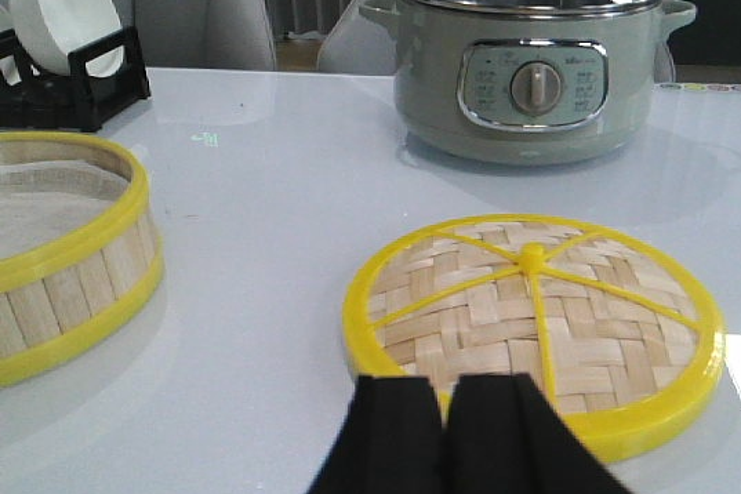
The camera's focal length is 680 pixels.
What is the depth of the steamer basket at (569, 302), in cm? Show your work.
Actual size ≈ 21.2 cm
Edge pixels: (365, 267), (718, 380)
Size in the image = √((718 - 365)² + (380 - 267)²) = 371 px
Depth = focal length × actual size / size in the image = 680 × 21.2 / 371 = 38.9 cm
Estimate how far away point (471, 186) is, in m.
0.58
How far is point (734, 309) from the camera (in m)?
0.43
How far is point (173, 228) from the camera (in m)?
0.51
